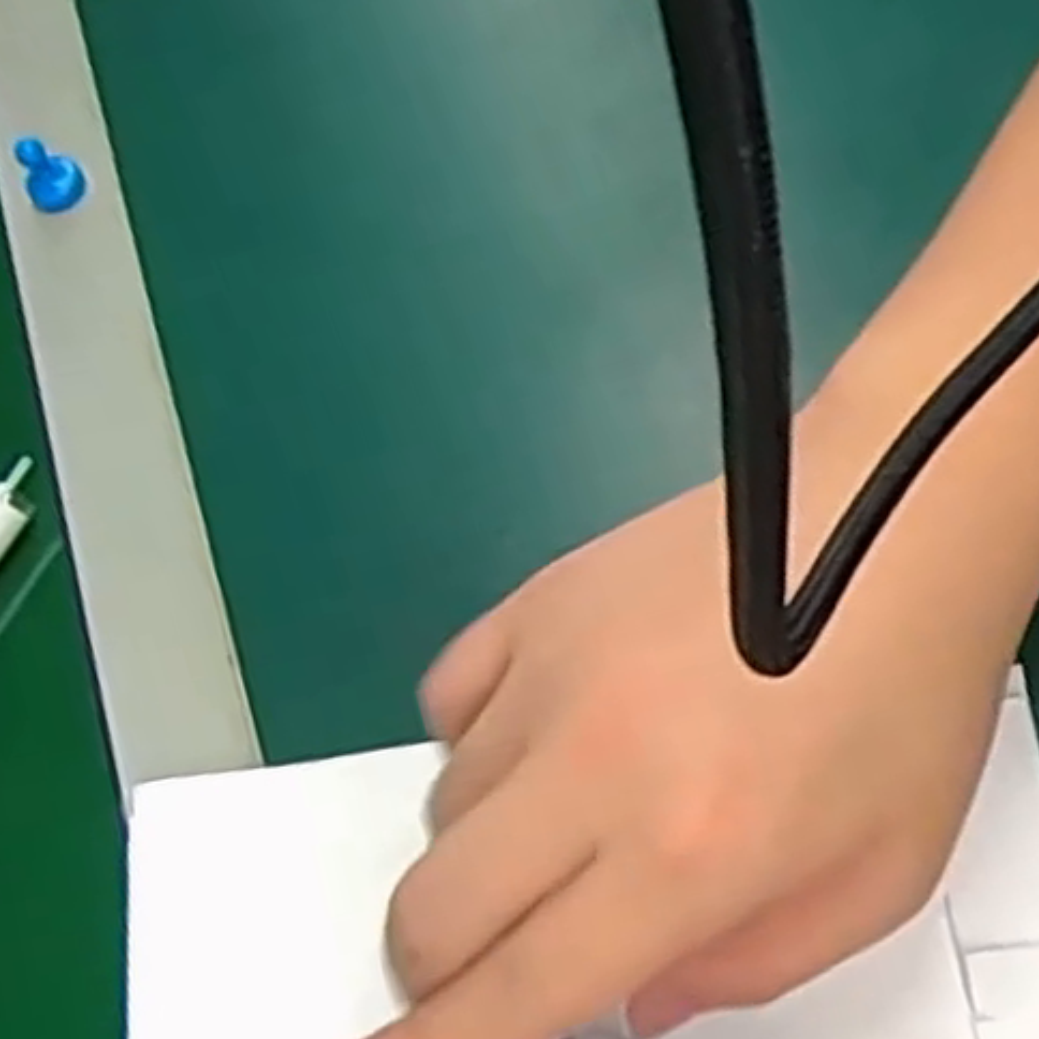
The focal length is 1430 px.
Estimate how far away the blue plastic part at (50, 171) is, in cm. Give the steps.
Edges: (39, 140), (39, 212)
Actual size: about 2.3 cm
Apparent size = 212 - 140 = 72 px
Depth = focal length * actual size / apparent size = 1430 * 2.3 / 72 = 45.7 cm
